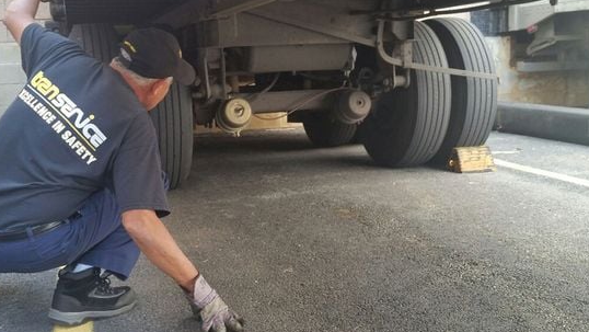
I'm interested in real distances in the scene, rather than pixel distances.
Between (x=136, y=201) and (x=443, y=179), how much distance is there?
337 cm

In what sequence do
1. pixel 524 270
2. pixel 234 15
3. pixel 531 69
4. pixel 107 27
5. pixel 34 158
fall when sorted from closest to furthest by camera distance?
pixel 34 158 → pixel 524 270 → pixel 234 15 → pixel 107 27 → pixel 531 69

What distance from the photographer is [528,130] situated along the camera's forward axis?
23.3 feet

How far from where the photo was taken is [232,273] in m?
3.06

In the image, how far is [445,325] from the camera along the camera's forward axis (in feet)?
8.16

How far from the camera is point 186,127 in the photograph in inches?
182

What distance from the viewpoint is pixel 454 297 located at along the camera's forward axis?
2.75 meters

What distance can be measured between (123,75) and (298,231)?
1663mm

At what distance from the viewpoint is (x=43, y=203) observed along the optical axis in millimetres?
2298

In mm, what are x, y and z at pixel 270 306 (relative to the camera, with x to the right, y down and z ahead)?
(-105, 620, 2681)

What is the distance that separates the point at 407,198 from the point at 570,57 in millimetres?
5702

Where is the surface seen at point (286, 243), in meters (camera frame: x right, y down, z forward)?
(-0.05, 0.45, 3.49)

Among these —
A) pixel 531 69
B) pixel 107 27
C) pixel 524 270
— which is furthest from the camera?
pixel 531 69

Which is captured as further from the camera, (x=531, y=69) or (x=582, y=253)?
(x=531, y=69)

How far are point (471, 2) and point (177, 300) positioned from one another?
271 cm

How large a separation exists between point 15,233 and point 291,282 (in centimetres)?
128

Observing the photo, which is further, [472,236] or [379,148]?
[379,148]

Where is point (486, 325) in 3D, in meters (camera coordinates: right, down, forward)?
(0.78, 0.65, 2.49)

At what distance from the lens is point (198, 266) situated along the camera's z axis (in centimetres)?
314

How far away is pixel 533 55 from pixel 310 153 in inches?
180

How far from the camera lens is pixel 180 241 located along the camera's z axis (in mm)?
3554

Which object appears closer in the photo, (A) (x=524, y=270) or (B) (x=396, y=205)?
(A) (x=524, y=270)

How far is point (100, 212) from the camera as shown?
2460 millimetres
